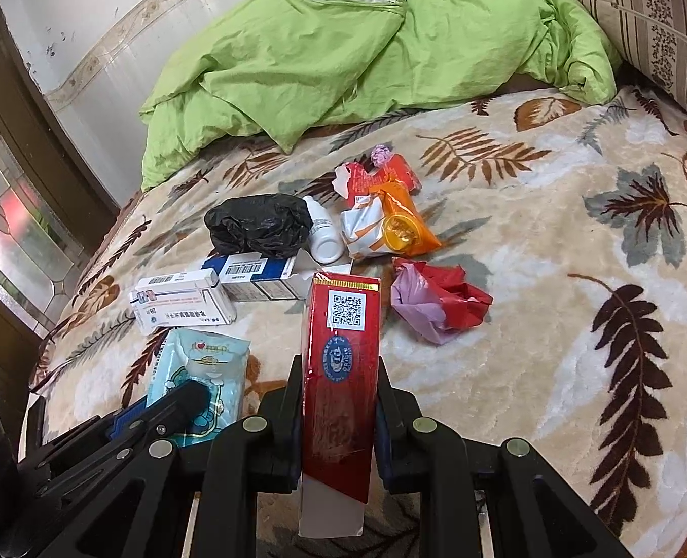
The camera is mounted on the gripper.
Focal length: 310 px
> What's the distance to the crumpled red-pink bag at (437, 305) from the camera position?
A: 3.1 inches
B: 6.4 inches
B: 6.4 inches
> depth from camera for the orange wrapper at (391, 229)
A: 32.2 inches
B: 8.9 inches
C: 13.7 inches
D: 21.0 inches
B: 8.9 inches
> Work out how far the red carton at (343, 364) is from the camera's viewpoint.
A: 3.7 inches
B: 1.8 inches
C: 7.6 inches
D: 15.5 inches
A: 3.7 inches
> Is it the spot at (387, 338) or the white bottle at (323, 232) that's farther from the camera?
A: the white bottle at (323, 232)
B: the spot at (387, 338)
A: the white bottle at (323, 232)
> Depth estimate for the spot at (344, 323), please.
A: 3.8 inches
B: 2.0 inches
A: 3.8 inches
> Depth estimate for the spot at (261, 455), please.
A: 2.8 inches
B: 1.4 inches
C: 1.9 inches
A: 2.8 inches
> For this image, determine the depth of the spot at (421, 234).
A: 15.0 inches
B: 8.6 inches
B: 8.6 inches
